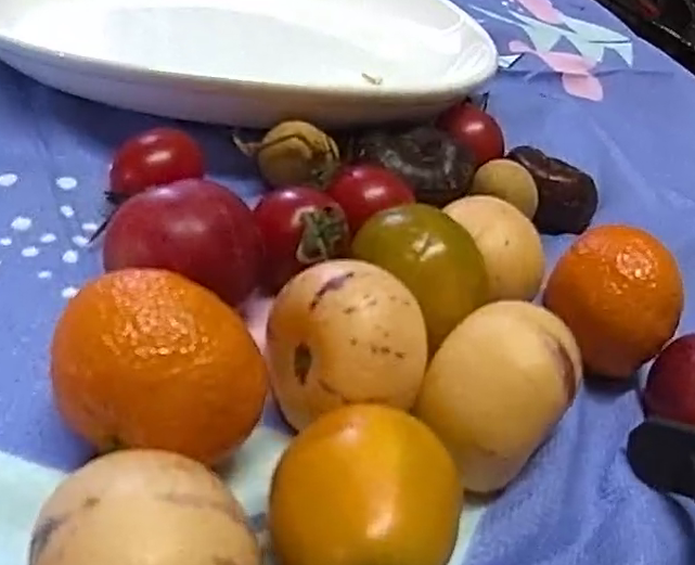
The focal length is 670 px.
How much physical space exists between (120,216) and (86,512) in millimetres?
81

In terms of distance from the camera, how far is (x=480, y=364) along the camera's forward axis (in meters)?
0.140

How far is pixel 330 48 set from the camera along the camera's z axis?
33.0 centimetres

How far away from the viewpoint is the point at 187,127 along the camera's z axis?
24.3 centimetres

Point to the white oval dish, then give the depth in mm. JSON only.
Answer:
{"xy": [230, 24], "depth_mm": 331}

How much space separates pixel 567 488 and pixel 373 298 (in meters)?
0.070

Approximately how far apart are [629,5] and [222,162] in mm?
1346

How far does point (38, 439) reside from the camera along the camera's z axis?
0.131 m

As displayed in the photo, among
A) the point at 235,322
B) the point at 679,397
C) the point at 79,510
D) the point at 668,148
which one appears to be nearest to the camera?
the point at 79,510

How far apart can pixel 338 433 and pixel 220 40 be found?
24.8 centimetres

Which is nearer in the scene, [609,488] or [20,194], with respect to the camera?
[609,488]

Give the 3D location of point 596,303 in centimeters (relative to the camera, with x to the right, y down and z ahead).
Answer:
(7.4, 0.3, 18.7)

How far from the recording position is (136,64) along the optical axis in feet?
0.656

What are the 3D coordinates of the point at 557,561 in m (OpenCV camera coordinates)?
(0.053, 0.061, 0.142)

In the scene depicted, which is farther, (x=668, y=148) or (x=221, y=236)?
(x=668, y=148)

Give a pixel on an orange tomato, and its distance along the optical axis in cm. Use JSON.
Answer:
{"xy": [365, 512], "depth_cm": 10.6}

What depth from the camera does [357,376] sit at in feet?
0.449

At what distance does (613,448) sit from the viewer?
0.176m

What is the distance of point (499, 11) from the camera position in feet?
1.675
